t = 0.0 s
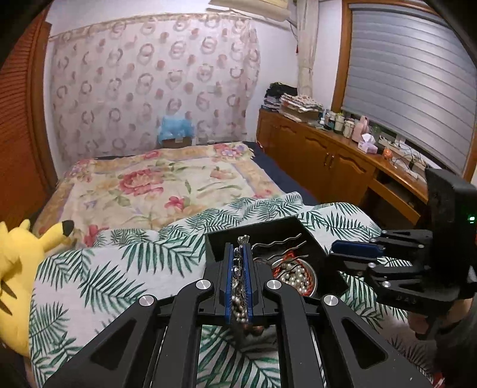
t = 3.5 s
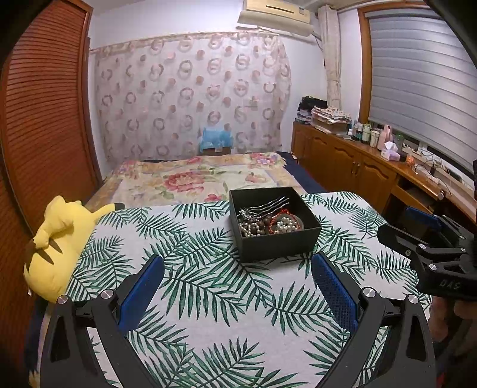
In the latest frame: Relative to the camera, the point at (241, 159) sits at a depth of 1.4 metres.
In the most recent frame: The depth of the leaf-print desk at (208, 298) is 0.2 metres.
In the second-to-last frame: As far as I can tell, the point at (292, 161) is 1.7 metres from the camera.
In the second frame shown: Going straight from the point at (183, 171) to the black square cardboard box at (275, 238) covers 1.1 metres.
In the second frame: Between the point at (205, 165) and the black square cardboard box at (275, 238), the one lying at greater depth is the point at (205, 165).
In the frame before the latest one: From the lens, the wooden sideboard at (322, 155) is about 1.3 metres away.
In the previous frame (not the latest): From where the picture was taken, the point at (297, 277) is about 0.2 metres away.
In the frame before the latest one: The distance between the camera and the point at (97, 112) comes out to 1.2 metres.
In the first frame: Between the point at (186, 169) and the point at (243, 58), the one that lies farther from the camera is the point at (243, 58).
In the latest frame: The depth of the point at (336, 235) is 0.3 metres.
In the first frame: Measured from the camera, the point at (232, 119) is 1.9 metres away.
